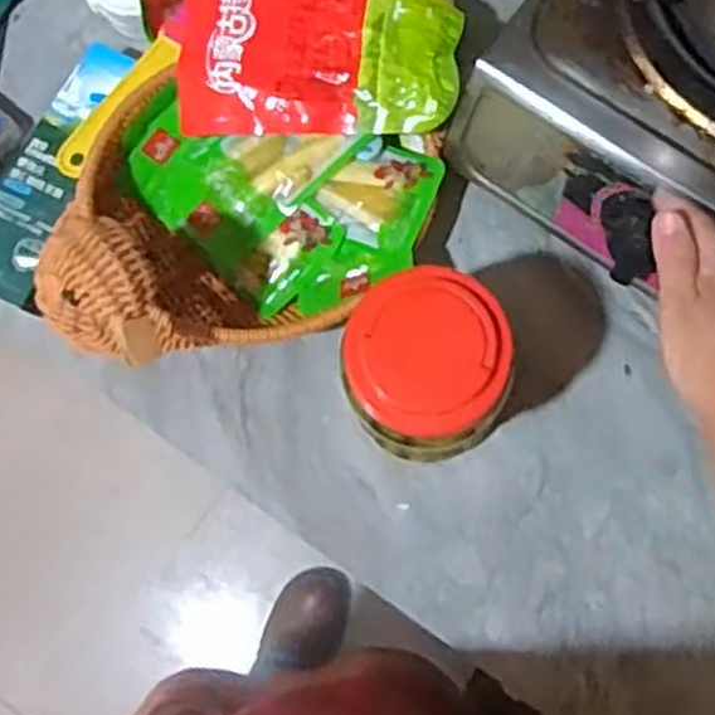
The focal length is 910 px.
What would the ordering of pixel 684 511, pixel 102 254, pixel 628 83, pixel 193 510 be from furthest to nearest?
pixel 193 510
pixel 684 511
pixel 628 83
pixel 102 254

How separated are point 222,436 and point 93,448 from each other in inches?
30.53

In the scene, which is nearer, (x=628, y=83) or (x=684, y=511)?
(x=628, y=83)

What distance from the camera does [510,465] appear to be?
0.604m

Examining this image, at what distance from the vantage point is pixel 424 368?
1.526 feet

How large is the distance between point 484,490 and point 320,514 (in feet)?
0.342

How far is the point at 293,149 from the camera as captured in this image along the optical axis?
23.73 inches

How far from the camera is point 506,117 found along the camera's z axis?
56.1 cm

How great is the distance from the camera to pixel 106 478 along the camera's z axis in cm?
135.2

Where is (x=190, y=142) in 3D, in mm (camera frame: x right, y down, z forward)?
(-114, -149, 621)

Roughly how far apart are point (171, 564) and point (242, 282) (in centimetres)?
81.5

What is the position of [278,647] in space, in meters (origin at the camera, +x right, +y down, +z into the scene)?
(-0.098, 0.369, 1.320)

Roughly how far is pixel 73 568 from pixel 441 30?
1.056 m

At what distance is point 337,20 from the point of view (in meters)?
0.591

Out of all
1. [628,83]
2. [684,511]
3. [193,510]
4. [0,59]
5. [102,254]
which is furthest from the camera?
[193,510]

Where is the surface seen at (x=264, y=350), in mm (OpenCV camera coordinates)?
(-60, -8, 627)

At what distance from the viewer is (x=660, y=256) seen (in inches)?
18.85

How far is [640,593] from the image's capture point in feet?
1.934

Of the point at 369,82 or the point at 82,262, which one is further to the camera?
the point at 369,82

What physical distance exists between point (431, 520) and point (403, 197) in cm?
20.6

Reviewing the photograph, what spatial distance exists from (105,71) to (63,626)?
0.978m

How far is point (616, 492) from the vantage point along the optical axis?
1.968ft

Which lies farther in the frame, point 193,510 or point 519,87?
point 193,510
